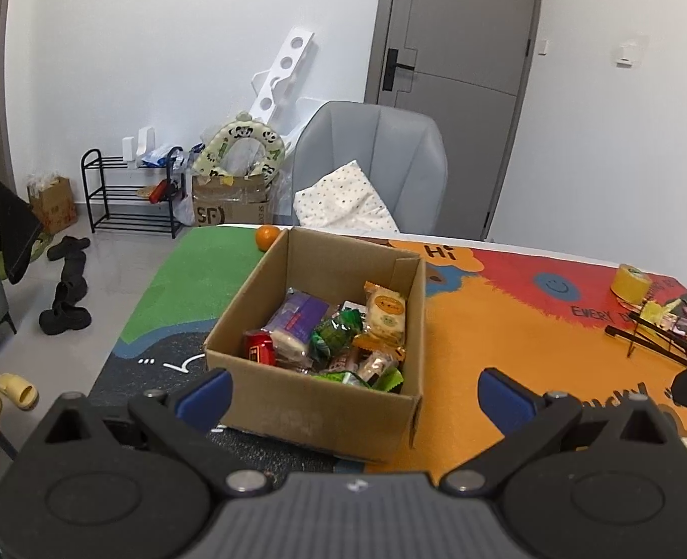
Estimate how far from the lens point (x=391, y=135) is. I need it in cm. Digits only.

111.3

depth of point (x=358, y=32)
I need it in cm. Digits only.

162.5

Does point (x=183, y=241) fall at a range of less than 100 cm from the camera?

yes

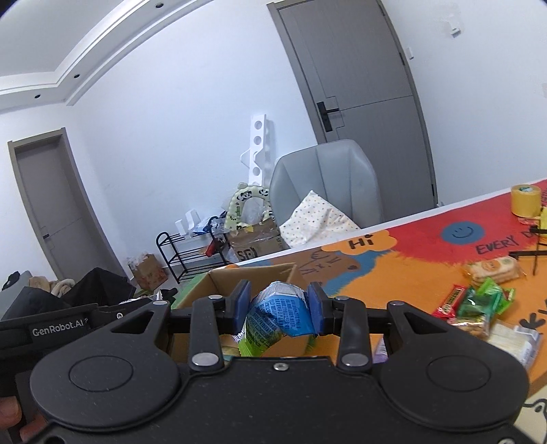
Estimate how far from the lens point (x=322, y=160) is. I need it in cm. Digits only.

109.8

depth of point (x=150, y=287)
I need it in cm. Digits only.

233.5

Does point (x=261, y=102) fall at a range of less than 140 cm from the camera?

no

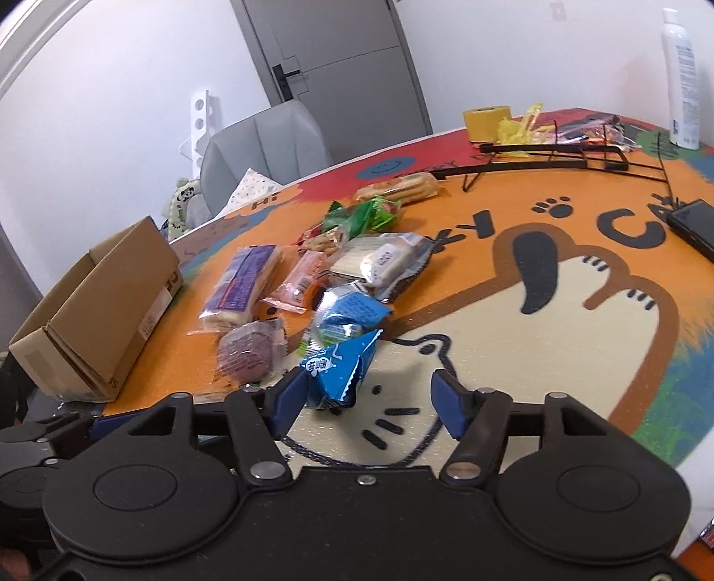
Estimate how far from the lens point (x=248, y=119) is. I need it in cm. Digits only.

104.6

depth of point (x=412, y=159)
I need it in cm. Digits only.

49.2

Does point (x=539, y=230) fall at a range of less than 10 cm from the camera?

no

